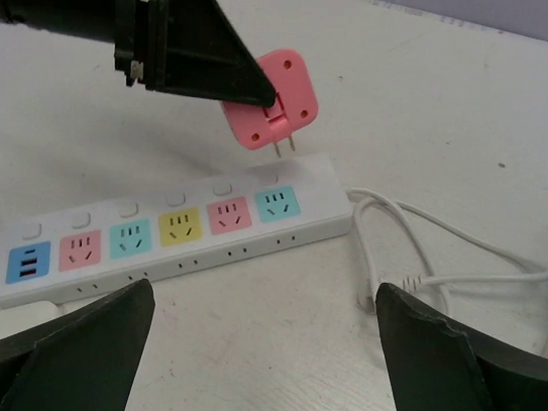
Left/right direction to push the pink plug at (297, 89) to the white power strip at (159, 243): left.
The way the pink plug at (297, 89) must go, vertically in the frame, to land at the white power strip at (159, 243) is down.
